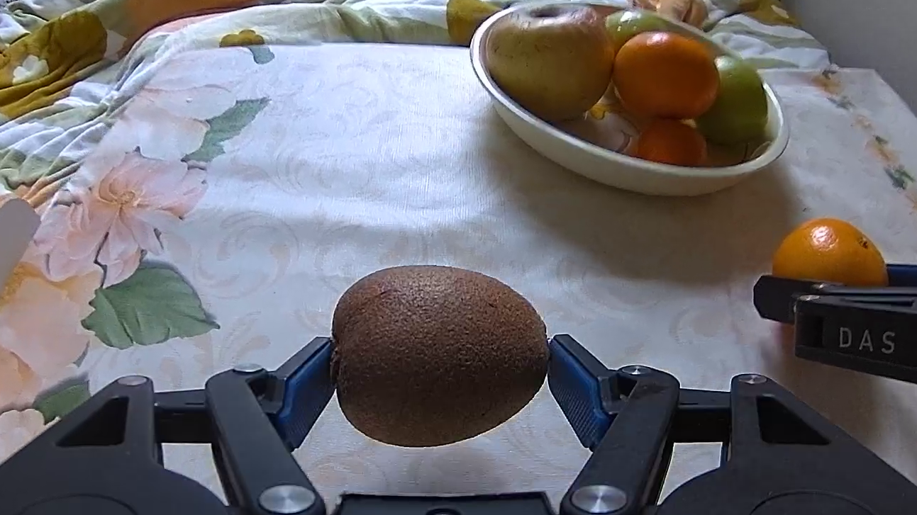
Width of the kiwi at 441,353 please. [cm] 5.3 cm, roughly.
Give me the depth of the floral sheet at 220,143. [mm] Maybe 280 mm.
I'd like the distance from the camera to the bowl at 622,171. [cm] It's roughly 22.9 cm from the lens.
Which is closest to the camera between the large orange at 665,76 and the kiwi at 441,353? It looks like the kiwi is nearer.
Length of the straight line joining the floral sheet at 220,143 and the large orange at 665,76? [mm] 240 mm or so.
